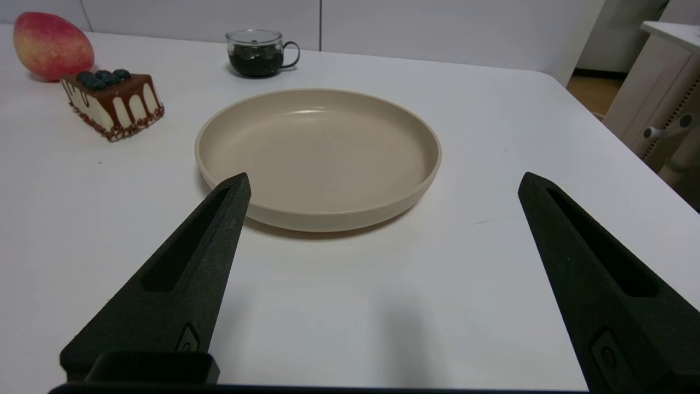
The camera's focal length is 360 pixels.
What is the depth value of the spot at (243, 92)?
=> 47.5 cm
i need the depth for the spot at (598, 168)
=> 38.9 cm
Any idea how far the spot at (148, 250) is from the spot at (13, 229)?
=> 10.2 cm
